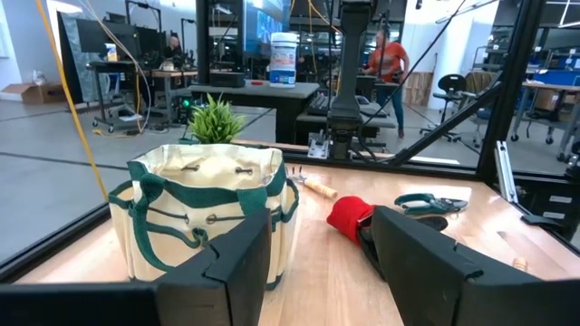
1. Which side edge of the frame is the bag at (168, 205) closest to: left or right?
Left.
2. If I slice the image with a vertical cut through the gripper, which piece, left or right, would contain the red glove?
Right.
